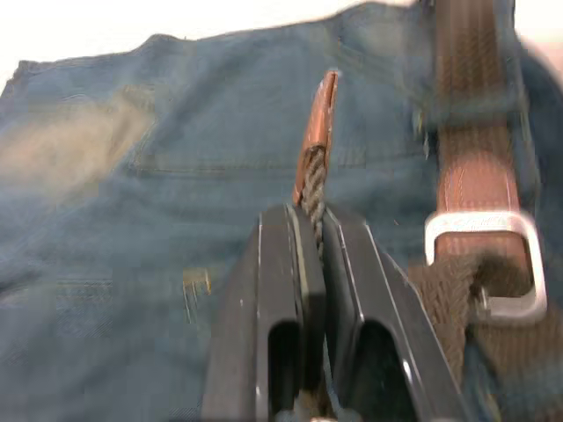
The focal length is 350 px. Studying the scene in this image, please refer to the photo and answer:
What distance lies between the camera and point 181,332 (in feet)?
0.567

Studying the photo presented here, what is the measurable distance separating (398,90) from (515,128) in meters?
0.077

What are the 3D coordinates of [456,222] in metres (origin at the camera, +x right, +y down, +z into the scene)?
(0.073, 0.006, 0.142)

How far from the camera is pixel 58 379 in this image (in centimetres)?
18.1

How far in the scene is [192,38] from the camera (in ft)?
1.186

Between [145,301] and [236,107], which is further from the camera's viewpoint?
[236,107]

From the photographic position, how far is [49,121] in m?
0.336

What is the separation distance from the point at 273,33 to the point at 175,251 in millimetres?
216

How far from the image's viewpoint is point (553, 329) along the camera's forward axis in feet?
0.393

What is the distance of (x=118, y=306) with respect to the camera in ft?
0.627

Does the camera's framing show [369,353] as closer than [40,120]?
Yes

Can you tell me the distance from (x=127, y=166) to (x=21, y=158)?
0.469 ft

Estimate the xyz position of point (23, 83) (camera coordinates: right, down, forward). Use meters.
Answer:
(-0.298, -0.146, 0.398)

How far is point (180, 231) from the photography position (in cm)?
21.0

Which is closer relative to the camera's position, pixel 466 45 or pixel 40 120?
pixel 466 45

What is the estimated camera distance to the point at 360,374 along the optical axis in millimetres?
62

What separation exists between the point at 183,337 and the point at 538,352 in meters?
0.148
